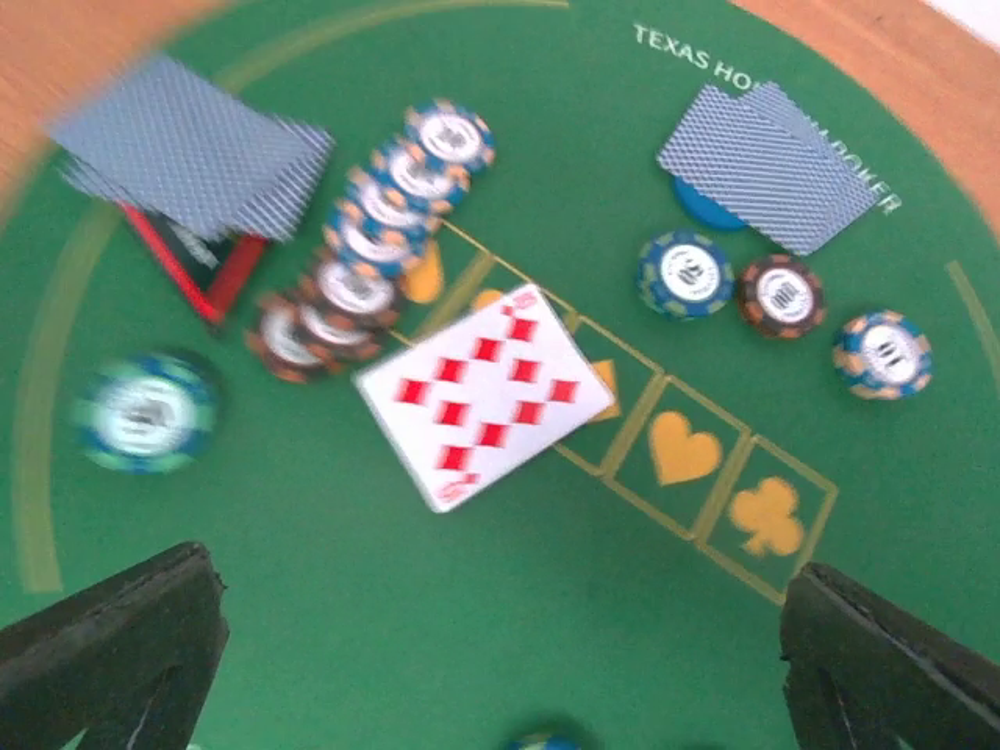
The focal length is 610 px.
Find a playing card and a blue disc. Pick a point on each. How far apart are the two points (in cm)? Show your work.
Playing card: at (497, 386), depth ~ 24.8 cm
Blue disc: at (703, 210), depth ~ 28.9 cm
Gap in the image plane ~ 12.8 cm
Depth gap = 28.9 - 24.8 = 4.1 cm
Distance = sqrt(gap in the image plane**2 + depth gap**2) = sqrt(12.8**2 + 4.1**2) = 13.4 cm
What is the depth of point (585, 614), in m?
0.23
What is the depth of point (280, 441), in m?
0.23
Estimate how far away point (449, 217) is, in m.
0.27
